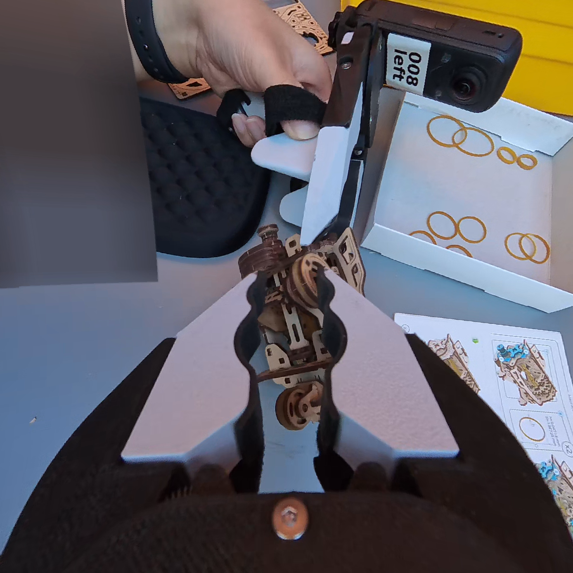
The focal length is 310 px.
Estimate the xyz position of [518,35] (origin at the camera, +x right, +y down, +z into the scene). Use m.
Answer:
(0.135, -0.145, 0.185)

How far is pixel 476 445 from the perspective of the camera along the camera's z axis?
6.2cm

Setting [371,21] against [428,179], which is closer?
[371,21]

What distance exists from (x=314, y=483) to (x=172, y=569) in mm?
172

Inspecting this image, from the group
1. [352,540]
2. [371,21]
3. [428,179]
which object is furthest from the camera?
[428,179]

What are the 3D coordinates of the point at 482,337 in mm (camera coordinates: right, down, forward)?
(154, 41, 238)

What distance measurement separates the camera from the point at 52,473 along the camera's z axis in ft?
0.20

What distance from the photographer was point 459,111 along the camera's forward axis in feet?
1.04

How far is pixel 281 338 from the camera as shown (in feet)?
0.57

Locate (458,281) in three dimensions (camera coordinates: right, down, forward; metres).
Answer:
(0.143, -0.003, 0.256)

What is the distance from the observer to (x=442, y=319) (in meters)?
0.24

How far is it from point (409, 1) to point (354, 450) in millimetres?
339

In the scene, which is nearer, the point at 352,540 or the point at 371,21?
the point at 352,540

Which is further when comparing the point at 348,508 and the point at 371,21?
the point at 371,21

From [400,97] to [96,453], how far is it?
38.7 cm

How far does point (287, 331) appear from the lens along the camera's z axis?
169 millimetres

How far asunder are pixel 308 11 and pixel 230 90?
224mm

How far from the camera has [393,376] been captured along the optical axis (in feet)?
0.26

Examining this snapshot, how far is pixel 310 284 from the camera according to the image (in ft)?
0.48

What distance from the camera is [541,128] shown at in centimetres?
30.3

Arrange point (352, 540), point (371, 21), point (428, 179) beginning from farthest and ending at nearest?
point (428, 179) > point (371, 21) > point (352, 540)

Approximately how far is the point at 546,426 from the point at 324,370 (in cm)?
18.6

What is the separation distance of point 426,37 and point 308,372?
0.714ft
